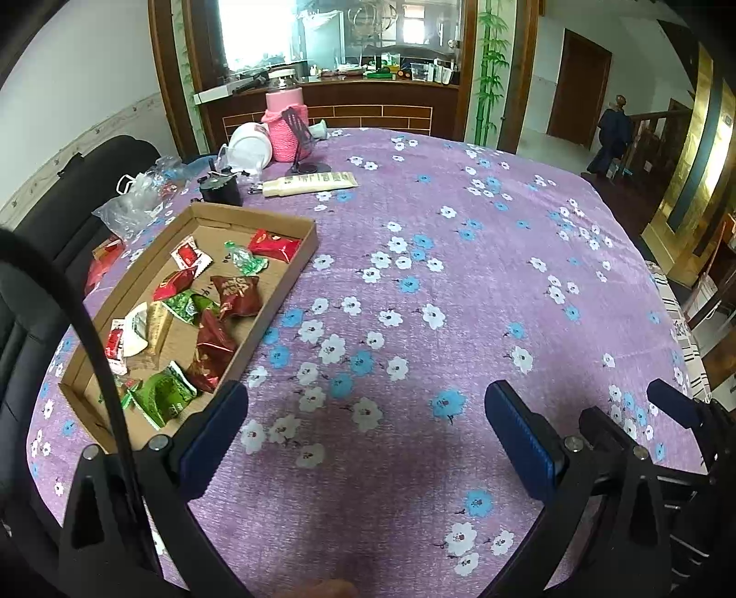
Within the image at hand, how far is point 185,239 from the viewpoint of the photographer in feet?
0.996

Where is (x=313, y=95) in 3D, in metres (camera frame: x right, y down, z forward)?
(-0.209, -0.834, 0.903)

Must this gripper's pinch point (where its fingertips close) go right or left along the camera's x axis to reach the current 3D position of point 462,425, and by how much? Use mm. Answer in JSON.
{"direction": "right", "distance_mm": 75}

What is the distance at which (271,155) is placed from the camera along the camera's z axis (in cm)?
44.8

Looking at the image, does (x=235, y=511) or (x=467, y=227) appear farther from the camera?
(x=467, y=227)

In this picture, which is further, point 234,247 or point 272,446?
point 234,247

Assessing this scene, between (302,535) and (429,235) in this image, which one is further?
(429,235)

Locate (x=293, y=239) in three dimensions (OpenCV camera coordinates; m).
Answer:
(-0.079, -0.071, 0.303)

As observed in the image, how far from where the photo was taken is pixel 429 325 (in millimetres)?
251

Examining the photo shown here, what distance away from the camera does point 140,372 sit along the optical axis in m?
0.209

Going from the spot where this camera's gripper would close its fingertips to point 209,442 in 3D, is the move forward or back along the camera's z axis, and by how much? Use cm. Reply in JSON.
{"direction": "back", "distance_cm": 5.7}

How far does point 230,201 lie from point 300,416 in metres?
0.322

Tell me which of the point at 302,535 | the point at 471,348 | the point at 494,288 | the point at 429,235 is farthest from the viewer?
the point at 429,235

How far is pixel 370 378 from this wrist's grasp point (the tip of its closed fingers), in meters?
0.093

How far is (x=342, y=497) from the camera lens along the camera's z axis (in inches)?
6.28

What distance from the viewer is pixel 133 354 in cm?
20.1

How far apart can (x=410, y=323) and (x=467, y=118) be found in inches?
48.17

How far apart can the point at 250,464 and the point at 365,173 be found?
431mm

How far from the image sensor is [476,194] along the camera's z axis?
40.2cm

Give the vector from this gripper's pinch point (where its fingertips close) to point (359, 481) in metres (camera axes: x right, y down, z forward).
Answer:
(-0.004, 0.089, 0.037)

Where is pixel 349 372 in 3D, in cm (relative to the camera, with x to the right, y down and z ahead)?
(-1.2, 5.6, 22.1)

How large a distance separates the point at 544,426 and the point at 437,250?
0.267m

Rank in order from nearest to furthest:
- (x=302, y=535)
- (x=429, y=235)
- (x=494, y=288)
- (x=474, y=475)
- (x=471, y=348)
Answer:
(x=302, y=535)
(x=474, y=475)
(x=471, y=348)
(x=494, y=288)
(x=429, y=235)

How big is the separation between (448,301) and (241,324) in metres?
0.198

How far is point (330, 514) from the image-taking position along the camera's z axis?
151 millimetres

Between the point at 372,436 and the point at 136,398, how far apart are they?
0.645 feet

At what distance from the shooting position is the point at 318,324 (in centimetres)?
24.7
